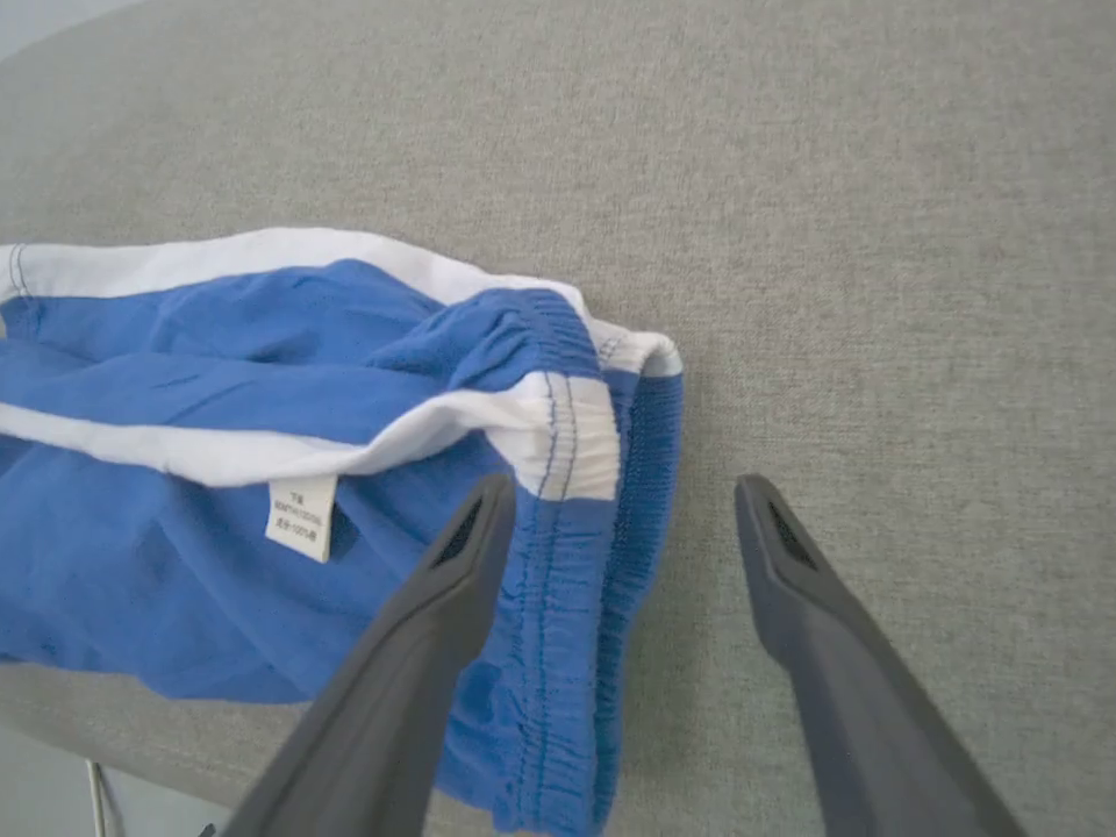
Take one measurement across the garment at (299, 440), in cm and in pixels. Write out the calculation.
True size ≈ 14.8 cm
Edge pixels: (232, 699), (355, 232)
Size in the image = √((355 - 232)² + (699 - 232)²) = 483 px
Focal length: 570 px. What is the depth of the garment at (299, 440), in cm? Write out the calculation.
Distance = focal length × true size / size in the image = 570 × 14.8 / 483 = 17.5 cm
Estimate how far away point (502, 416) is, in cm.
11.3
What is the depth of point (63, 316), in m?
0.226
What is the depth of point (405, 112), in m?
0.237
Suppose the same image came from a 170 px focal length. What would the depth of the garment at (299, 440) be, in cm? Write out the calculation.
Distance = focal length × true size / size in the image = 170 × 14.8 / 483 = 5.2 cm
